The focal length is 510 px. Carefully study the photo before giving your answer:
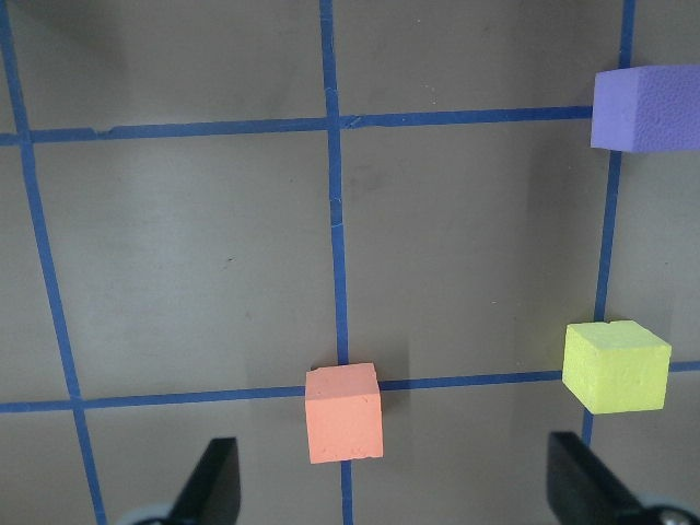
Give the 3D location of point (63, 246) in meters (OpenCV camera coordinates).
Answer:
(-0.241, -0.013, 0.424)

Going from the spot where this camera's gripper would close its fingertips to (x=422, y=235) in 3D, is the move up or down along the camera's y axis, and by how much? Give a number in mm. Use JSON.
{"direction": "up", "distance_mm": 81}

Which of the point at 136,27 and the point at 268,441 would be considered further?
the point at 268,441

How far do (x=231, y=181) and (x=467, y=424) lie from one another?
1.031ft

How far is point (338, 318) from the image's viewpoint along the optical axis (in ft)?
1.488

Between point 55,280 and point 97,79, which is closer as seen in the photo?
point 97,79

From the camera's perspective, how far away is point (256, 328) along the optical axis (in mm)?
452

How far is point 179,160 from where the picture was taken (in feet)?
1.346

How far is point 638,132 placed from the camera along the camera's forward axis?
35.9cm

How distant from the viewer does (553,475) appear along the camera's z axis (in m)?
0.140

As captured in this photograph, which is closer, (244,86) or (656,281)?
(244,86)

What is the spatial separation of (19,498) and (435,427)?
40.8 cm

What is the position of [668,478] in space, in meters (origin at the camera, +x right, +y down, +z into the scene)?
(0.324, 0.221, 0.517)

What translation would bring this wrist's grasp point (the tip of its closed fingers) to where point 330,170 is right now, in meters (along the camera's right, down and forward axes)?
(-0.029, -0.134, 0.258)

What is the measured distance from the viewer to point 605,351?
0.407 metres

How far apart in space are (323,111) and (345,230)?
9.9 centimetres

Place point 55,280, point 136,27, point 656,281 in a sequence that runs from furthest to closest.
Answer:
point 656,281
point 55,280
point 136,27

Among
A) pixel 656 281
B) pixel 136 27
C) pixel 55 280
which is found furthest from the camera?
pixel 656 281

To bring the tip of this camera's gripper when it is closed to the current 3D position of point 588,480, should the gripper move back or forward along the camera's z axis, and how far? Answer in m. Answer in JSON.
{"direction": "back", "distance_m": 0.042}

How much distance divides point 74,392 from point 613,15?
55.5 centimetres

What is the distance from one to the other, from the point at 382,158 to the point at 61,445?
396 millimetres

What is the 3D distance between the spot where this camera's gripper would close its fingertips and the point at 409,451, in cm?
35.9

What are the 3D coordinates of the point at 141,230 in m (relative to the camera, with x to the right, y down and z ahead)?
(-0.175, -0.027, 0.424)

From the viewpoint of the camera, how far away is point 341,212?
1.405 ft

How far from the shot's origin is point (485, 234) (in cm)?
43.9

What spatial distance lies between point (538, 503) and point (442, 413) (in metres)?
0.149

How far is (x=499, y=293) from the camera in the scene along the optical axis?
17.90 inches
